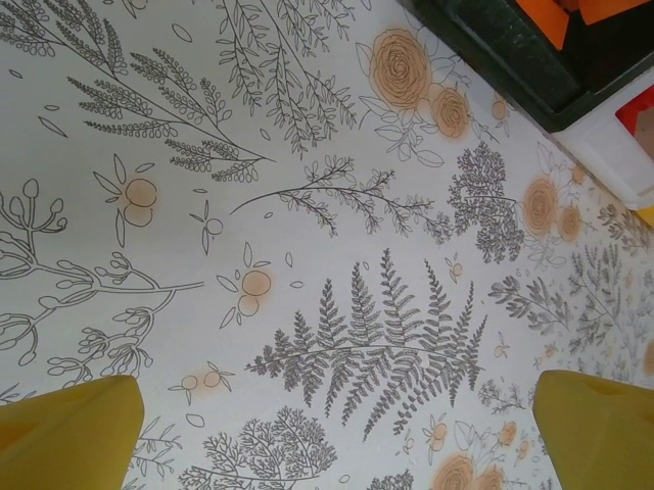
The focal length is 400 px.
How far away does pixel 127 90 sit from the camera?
13.9cm

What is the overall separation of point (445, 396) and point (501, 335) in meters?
0.060

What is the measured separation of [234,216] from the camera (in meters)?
0.164

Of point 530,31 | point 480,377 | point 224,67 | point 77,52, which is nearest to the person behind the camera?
point 77,52

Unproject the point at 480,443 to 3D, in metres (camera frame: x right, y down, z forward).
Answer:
(0.101, 0.133, 0.265)

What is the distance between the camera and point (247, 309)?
0.170m

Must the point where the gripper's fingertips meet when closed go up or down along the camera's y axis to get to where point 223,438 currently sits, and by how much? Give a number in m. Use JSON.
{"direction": "down", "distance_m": 0.048}

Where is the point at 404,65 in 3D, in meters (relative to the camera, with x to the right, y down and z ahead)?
(0.038, -0.092, 0.203)

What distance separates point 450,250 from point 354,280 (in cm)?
6.9

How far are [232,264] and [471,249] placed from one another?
0.148m

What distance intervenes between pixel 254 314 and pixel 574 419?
124mm

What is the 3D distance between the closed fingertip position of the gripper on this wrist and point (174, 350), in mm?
89

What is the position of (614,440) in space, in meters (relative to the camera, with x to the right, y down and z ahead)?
(0.050, 0.034, 0.069)

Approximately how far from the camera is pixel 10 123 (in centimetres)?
12.4

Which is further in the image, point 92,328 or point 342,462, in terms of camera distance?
point 342,462

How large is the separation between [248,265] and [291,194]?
3.7cm

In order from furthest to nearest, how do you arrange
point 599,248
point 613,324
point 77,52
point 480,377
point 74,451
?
point 613,324
point 599,248
point 480,377
point 77,52
point 74,451

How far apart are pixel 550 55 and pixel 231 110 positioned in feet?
0.522

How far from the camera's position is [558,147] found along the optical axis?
282 millimetres

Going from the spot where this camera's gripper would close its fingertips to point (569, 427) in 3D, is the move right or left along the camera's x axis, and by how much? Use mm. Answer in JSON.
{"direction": "right", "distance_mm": 48}

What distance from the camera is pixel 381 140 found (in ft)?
0.654

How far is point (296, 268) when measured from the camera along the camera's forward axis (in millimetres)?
181

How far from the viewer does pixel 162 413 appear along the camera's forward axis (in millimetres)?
155

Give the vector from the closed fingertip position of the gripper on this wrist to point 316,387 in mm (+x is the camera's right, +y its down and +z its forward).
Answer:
(-9, 34, 98)

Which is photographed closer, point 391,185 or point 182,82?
point 182,82

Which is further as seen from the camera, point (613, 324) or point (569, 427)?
point (613, 324)

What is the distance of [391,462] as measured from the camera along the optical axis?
223 millimetres
